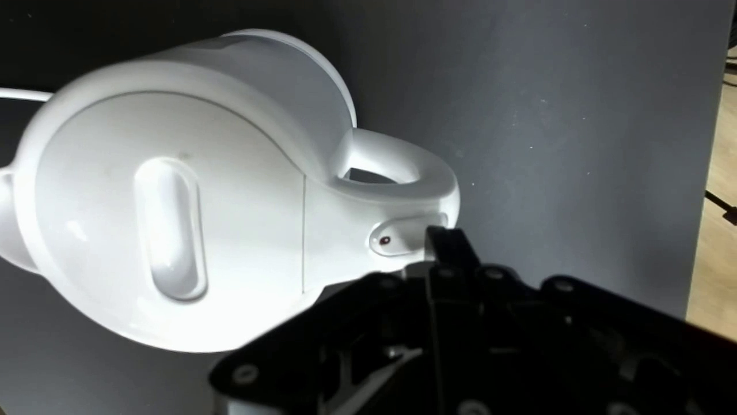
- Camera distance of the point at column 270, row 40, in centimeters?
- Roughly 27.0 cm from the viewpoint.
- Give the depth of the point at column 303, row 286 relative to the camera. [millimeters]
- 173 mm, roughly.
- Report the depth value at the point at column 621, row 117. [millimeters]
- I'd say 328 mm.
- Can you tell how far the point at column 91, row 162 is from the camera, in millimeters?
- It's roughly 147 mm from the lens.
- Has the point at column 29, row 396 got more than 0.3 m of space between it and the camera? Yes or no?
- Yes
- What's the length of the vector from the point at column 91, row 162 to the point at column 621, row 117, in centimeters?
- About 34.7 cm, straight-line.
